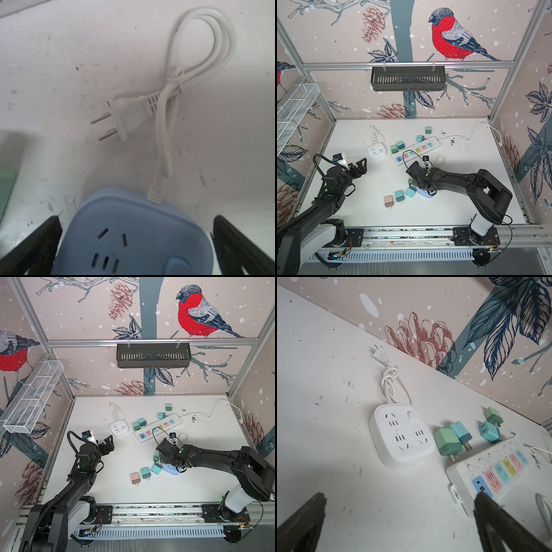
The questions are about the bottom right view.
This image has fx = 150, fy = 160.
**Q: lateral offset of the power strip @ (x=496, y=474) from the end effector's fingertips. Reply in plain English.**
The sideways correction needed to align the end effector with the power strip @ (x=496, y=474) is 0.190 m to the right.

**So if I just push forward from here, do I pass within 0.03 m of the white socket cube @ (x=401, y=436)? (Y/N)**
N

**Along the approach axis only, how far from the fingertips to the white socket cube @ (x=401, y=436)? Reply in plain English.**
Projected onto the approach axis, the distance from the fingertips to the white socket cube @ (x=401, y=436) comes to 0.135 m.

